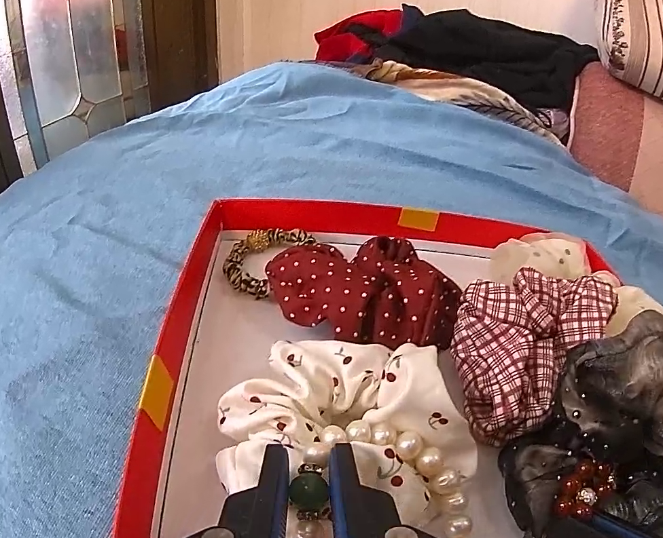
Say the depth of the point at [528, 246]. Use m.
Roughly 0.239m from the viewpoint.
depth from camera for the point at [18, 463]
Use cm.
About 12.8cm from the camera.
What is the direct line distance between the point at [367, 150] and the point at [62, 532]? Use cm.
Around 41.5cm, point to point.
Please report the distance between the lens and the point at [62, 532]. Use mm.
About 110mm from the camera.
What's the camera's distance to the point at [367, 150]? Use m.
Roughly 0.431m.
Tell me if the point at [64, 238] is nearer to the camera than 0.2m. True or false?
False
